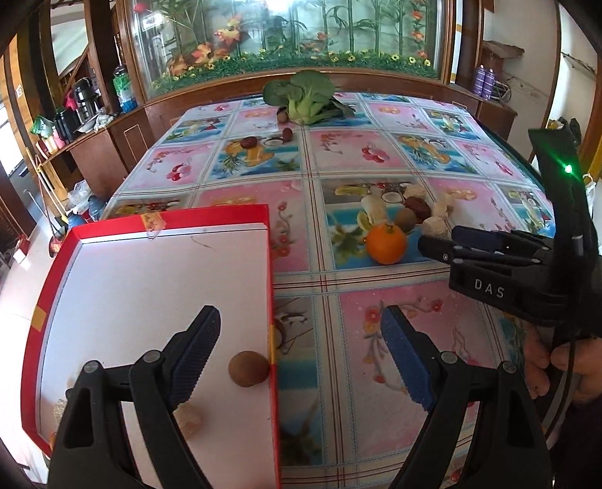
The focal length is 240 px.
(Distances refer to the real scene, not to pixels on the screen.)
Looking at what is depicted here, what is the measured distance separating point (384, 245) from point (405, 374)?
0.387 ft

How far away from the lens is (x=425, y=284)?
17.9cm

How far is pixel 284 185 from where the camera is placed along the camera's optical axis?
270mm

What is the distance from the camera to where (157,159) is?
0.34 m

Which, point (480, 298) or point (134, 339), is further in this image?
point (134, 339)

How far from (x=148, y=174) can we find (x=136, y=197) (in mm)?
59

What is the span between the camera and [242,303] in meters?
0.17

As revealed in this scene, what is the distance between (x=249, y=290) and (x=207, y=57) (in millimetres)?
1310

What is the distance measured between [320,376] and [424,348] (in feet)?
0.29

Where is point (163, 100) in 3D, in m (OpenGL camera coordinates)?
(-0.758, 0.798, -0.962)

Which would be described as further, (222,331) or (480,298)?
(222,331)

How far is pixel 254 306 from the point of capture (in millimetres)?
172

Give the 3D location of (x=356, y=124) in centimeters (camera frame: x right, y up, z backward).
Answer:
(10.4, 22.2, -39.1)

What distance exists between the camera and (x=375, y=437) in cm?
10.8

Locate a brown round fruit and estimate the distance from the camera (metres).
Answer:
(248, 368), 0.124 metres

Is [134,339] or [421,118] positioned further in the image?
[421,118]

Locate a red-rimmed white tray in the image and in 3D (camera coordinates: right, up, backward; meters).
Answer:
[156, 270], at (-0.134, -0.024, -0.189)

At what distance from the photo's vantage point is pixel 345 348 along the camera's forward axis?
5.96 inches

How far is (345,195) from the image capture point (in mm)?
256
